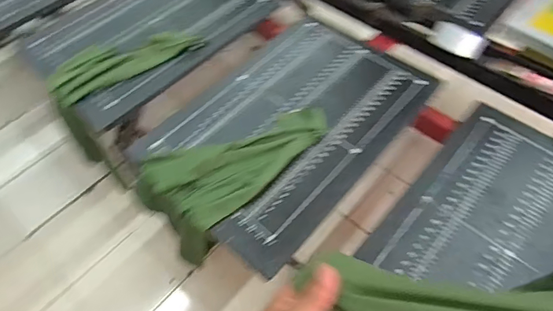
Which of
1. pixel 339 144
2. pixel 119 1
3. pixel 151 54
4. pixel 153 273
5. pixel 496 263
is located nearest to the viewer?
pixel 496 263

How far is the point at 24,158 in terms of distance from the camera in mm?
1991

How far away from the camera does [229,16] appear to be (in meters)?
1.12

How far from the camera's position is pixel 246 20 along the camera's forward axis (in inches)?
44.75

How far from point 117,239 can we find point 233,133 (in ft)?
3.51

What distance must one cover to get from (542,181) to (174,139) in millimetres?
741

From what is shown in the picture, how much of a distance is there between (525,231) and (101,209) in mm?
1581

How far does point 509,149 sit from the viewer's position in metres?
0.83

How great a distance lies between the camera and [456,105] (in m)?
0.95

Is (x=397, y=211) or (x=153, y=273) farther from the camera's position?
(x=153, y=273)

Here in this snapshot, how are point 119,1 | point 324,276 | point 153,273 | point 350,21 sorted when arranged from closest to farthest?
point 324,276 → point 350,21 → point 119,1 → point 153,273

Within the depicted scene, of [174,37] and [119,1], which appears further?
[119,1]

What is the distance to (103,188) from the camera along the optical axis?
1782mm

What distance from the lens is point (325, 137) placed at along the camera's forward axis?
85.3cm

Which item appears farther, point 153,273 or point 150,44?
point 153,273

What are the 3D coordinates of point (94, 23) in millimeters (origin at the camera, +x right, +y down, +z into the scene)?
(-530, -384, 1184)

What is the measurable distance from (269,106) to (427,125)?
379 mm

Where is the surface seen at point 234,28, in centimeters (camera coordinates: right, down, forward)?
(-11.6, -35.0, 112.0)

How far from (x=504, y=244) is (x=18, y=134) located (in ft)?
7.07

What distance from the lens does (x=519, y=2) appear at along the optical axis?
1.14 meters

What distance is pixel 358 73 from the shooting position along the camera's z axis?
38.00 inches

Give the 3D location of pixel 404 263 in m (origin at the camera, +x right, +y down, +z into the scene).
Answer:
(0.219, 0.186, 0.697)

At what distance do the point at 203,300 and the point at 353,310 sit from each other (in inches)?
59.50
